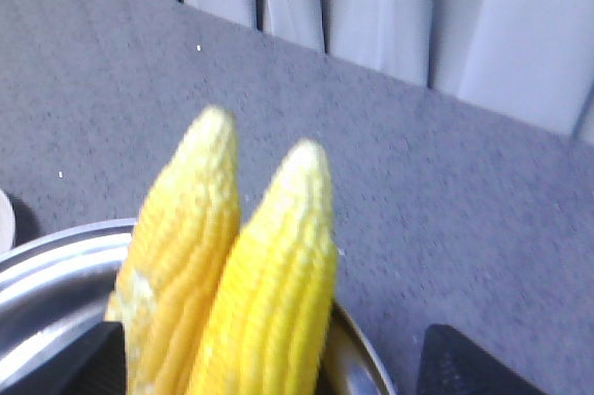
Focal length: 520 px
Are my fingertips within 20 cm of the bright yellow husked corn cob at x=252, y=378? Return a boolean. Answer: true
